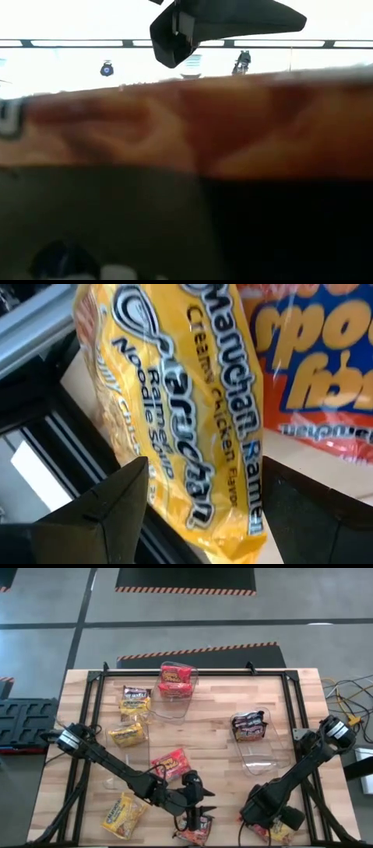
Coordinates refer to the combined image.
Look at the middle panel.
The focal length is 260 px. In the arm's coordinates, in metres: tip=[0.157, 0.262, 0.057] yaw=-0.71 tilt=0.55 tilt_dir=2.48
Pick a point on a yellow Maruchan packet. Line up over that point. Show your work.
Yellow Maruchan packet: pixel (185, 411)
Spot straight below the gripper: (208, 471)
Offset right in the picture ≈ -0.005 m
Offset up in the picture ≈ 0.029 m
Picture right, in the arm's axes = (cos(yaw), sin(yaw)) = (cos(-0.71), sin(-0.71)) = (0.758, -0.652)
Picture up, in the arm's axes = (-sin(yaw), cos(yaw)) = (0.652, 0.758)
Move = offset right × picture right + offset up × picture up = -0.005 × (0.758, -0.652) + 0.029 × (0.652, 0.758) = (0.015, 0.025) m
Goal = tip + move = (0.157, 0.262) + (0.015, 0.025) = (0.172, 0.287) m
Length of the move = √(0.015² + 0.025²) = 0.029 m
Lined up to begin with (within 0.02 m)? 0.029 ≥ 0.02, so no
